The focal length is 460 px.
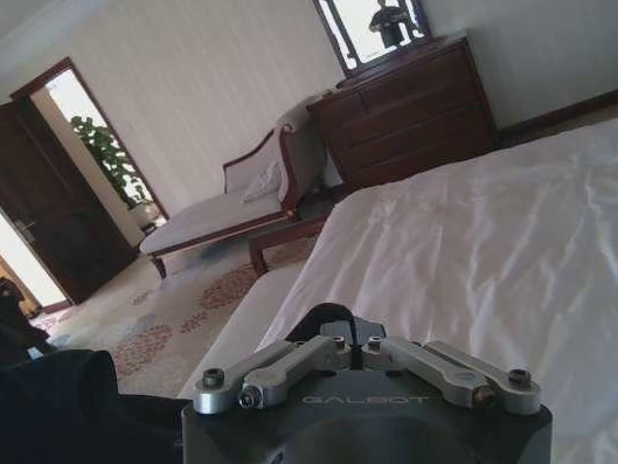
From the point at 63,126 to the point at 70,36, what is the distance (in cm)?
107.8

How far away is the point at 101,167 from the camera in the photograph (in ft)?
16.74

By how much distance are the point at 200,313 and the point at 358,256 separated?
2.00m

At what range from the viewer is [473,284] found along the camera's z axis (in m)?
0.99

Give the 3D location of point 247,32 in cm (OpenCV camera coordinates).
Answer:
(-48.2, -156.2, 355.4)

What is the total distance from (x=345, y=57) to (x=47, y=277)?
343.6cm

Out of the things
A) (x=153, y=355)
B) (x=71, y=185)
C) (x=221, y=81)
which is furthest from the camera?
(x=71, y=185)

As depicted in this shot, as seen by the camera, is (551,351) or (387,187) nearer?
(551,351)

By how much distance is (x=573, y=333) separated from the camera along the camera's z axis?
0.75 meters

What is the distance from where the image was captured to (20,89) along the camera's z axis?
174.16 inches

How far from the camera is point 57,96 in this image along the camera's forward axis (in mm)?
4589

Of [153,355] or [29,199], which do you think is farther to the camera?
[29,199]

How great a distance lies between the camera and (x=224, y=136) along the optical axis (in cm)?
406.6

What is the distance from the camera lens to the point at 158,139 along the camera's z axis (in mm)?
4290

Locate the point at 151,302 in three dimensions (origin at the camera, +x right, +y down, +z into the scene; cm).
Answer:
(-125.5, 55.9, 369.9)

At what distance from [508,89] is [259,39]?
1912 millimetres

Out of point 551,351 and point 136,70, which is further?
point 136,70

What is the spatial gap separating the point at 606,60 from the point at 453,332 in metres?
2.97

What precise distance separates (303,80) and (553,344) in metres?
3.22

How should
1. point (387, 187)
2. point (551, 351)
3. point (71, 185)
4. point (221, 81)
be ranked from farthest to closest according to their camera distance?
point (71, 185) → point (221, 81) → point (387, 187) → point (551, 351)

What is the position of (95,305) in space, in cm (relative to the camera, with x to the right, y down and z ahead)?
(-197.2, 68.0, 429.3)

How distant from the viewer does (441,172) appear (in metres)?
1.63

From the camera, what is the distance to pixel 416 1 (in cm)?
306.5
